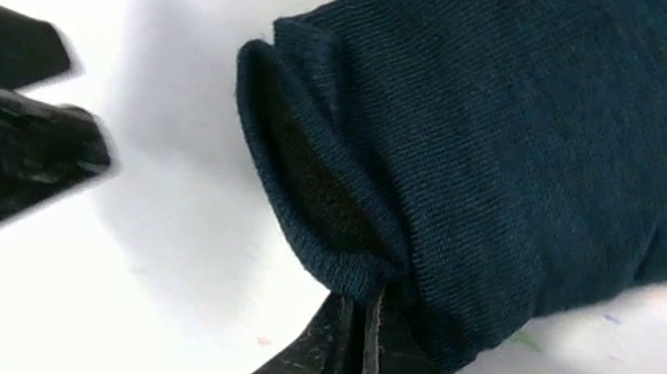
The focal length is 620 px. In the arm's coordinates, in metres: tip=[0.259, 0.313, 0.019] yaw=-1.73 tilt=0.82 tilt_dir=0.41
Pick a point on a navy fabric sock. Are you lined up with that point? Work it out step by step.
Navy fabric sock: at (598, 89)
Spot straight below the gripper: (382, 290)
Error right in the picture: about 0.051 m
Error up in the picture: about 0.050 m
Picture right, in the arm's axes = (cos(yaw), sin(yaw)) = (cos(-1.73), sin(-1.73)) = (-0.159, -0.987)
Picture up, in the arm's axes = (-sin(yaw), cos(yaw)) = (0.987, -0.159)
Move = error right * picture right + error up * picture up = 0.051 * (-0.159, -0.987) + 0.050 * (0.987, -0.159) = (0.041, -0.058) m
Target = tip + move = (0.259, 0.313) + (0.041, -0.058) = (0.300, 0.255) m
Length of the move = sqrt(0.041^2 + (-0.058)^2) = 0.071 m
Lined up (within 0.02 m)? 0.071 >= 0.02, so no
